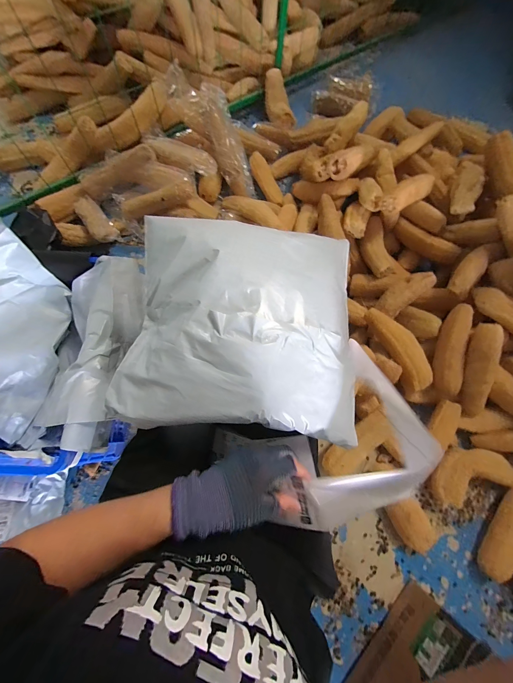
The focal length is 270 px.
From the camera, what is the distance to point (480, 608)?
677mm

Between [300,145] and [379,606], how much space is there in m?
1.495

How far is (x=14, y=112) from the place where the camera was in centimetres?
109.4

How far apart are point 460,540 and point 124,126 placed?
1.672 m

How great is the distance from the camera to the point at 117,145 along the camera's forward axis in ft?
3.202

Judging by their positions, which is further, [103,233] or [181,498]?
[103,233]

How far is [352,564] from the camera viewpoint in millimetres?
692

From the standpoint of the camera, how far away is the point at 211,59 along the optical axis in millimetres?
1131

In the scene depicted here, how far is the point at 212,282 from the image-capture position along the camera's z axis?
1.034ft

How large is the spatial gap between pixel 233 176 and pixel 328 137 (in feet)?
1.297

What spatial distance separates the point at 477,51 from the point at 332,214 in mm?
1579

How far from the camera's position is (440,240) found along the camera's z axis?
821mm

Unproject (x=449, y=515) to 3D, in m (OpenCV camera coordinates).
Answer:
(0.534, 0.481, 0.735)

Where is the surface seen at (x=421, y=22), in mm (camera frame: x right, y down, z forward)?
(855, -1657, 1382)

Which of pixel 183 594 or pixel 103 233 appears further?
pixel 103 233

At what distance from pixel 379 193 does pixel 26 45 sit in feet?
4.883

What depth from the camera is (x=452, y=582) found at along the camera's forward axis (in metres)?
0.687

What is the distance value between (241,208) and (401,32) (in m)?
1.514

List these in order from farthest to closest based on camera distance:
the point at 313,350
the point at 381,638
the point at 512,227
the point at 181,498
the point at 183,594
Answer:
the point at 512,227, the point at 381,638, the point at 313,350, the point at 181,498, the point at 183,594

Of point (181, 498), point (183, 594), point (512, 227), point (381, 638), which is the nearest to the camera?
point (183, 594)

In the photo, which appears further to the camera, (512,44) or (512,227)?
(512,44)

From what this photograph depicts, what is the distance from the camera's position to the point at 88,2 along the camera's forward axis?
3.315 feet

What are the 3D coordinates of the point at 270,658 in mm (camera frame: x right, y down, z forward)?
(11, 242, 203)
